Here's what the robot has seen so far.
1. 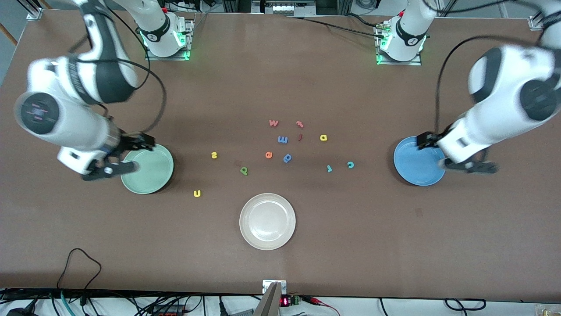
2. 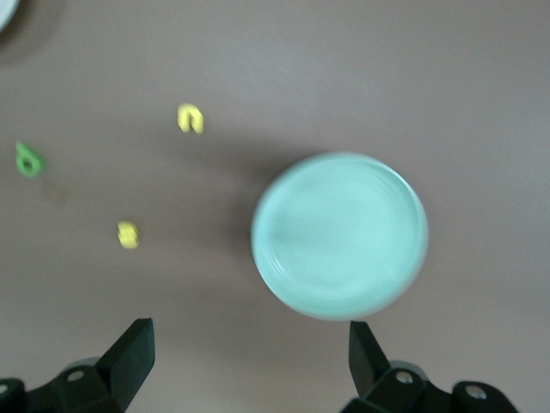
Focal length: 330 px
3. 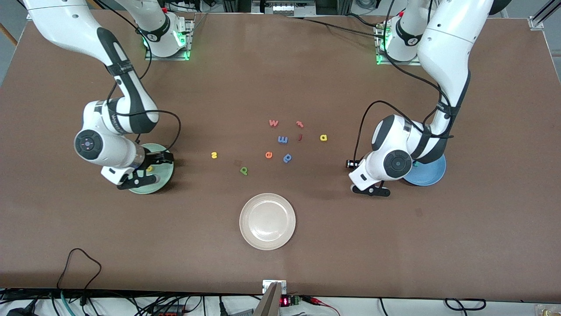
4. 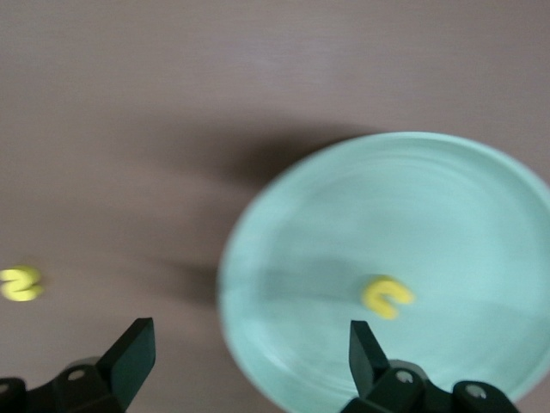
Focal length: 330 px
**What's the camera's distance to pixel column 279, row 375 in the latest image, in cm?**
21.9

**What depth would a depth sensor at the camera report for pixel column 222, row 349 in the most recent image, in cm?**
24.0

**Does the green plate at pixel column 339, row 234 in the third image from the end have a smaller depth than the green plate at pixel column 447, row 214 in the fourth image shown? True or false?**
False

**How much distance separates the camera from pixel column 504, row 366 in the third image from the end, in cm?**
46.5

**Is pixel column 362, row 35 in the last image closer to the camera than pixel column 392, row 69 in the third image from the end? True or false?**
True

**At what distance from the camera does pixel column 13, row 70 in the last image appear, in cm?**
19.5

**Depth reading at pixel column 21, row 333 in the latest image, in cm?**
25.0

